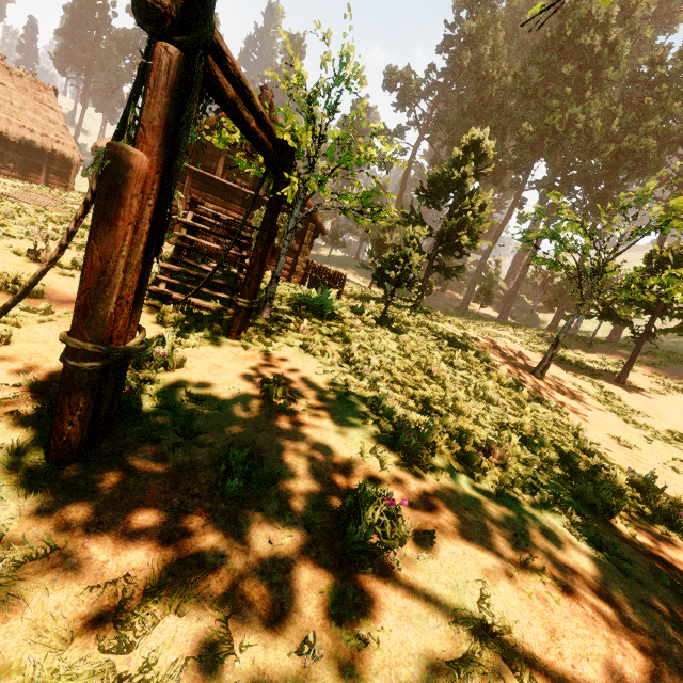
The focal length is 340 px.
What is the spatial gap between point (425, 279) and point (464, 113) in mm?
29288

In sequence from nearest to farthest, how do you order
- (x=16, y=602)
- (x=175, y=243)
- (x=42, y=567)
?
(x=16, y=602)
(x=42, y=567)
(x=175, y=243)

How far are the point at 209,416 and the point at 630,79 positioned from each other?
43548 mm

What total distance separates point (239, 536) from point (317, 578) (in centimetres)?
66

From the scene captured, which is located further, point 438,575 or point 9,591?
point 438,575

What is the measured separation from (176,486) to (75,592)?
0.93 m

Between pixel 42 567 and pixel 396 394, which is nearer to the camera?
pixel 42 567

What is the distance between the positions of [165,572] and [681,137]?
4475cm

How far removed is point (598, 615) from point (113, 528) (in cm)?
400

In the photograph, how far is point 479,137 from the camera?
50.3 ft

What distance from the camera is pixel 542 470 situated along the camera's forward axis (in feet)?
19.0

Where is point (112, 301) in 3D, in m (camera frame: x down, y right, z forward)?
(-0.29, -1.68, 2.51)

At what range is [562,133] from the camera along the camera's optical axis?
2786 cm

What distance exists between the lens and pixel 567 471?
20.4ft

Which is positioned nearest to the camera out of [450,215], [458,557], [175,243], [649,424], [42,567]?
[42,567]

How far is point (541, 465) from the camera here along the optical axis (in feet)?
19.4

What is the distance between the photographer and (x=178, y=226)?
15672 millimetres

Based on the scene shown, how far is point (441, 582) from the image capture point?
2760 millimetres

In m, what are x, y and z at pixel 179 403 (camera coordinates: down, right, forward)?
(0.71, -1.85, 3.90)

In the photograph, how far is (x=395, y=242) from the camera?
93.7ft

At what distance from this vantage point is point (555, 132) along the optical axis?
29094 mm

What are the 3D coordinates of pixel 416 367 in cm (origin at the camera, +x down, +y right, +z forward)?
(66, 190, 861)

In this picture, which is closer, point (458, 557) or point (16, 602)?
point (16, 602)
